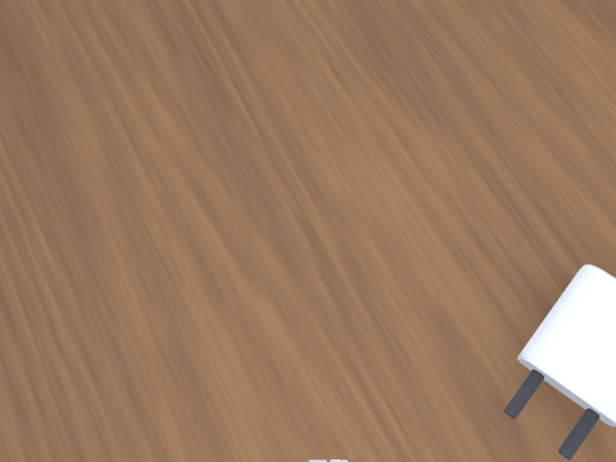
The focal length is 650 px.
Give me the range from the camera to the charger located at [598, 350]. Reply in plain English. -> About 0.194 m from the camera.
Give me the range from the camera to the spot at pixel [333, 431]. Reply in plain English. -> About 0.217 m from the camera.
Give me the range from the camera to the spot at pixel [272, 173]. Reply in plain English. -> About 0.245 m from the camera.
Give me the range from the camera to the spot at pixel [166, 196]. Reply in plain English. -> About 0.250 m from the camera.
